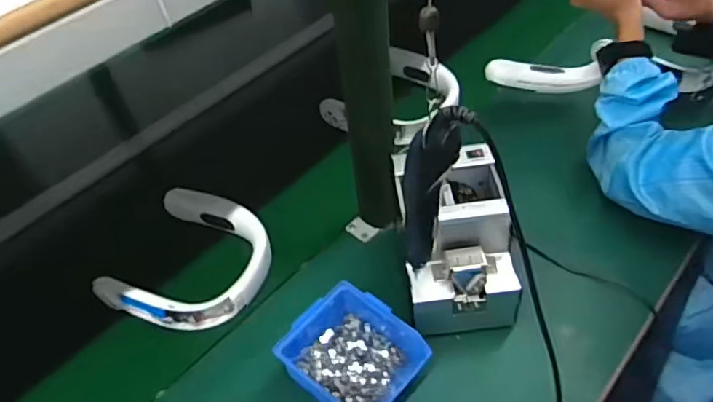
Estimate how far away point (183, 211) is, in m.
0.756
